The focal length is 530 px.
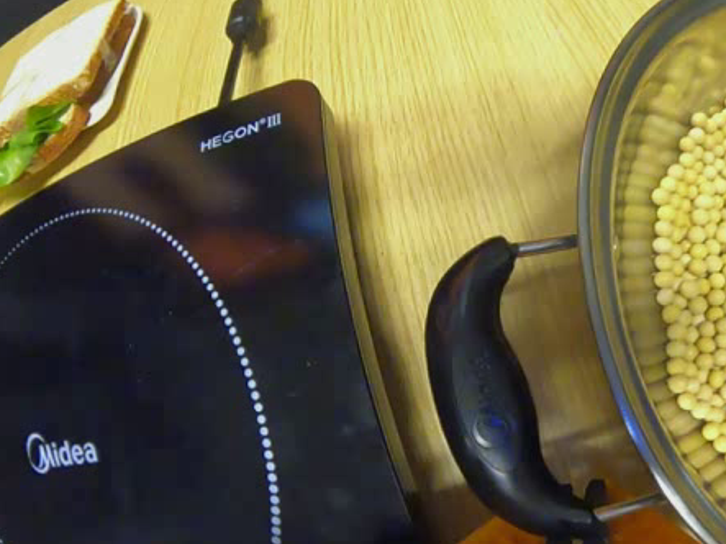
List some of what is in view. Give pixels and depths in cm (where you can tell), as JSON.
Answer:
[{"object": "induction cooktop", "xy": [151, 397], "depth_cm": 15.2}, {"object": "plate", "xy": [128, 48]}, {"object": "light wood-grain bench", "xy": [441, 54], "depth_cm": 22.3}]

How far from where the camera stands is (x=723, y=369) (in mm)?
128

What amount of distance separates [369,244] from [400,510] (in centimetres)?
10.8

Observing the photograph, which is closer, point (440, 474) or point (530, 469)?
point (530, 469)

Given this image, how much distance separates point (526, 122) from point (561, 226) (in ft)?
0.180

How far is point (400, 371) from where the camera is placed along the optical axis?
0.572 feet

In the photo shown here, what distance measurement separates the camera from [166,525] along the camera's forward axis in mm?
139

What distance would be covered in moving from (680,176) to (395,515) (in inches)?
5.86

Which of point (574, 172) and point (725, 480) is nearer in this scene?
point (725, 480)

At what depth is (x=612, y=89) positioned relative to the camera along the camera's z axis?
110mm

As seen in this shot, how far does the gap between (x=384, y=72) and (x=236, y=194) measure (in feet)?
0.355

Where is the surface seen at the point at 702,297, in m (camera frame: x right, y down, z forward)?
(0.103, 0.009, 0.136)

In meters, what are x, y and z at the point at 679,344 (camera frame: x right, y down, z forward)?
(0.094, 0.026, 0.136)

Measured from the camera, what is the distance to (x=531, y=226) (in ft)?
0.589

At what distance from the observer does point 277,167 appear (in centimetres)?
16.3

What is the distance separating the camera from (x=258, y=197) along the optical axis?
0.161m

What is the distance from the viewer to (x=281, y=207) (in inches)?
6.21

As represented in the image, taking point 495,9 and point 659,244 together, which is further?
point 495,9
